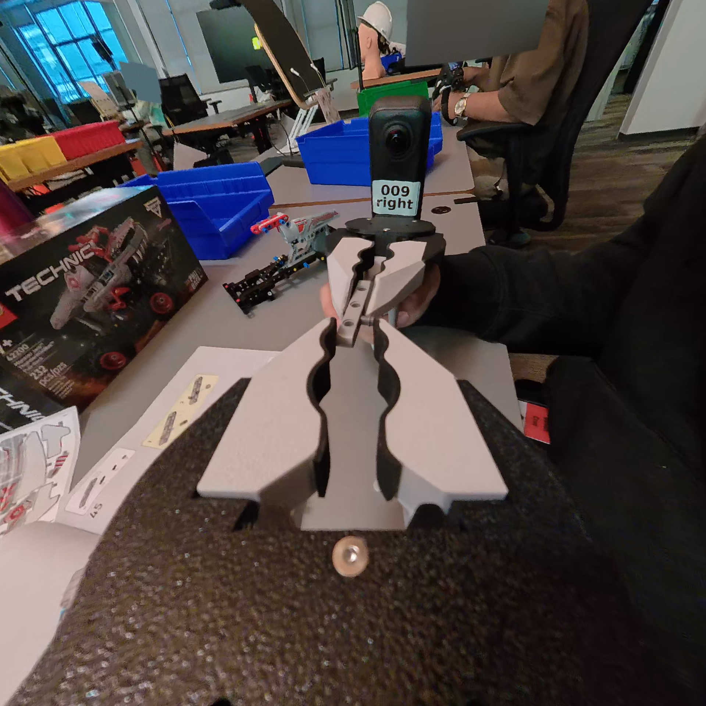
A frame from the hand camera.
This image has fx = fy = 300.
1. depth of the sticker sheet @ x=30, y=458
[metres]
0.273 metres.
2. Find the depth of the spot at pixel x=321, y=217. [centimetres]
39.6 centimetres.
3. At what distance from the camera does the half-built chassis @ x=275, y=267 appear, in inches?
16.4 inches.
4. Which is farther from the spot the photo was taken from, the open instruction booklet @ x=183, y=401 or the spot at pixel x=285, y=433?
The open instruction booklet @ x=183, y=401.
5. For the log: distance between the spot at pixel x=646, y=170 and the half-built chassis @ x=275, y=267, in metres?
3.421 metres.
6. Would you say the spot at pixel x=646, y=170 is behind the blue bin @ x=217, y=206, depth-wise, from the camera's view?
Yep.
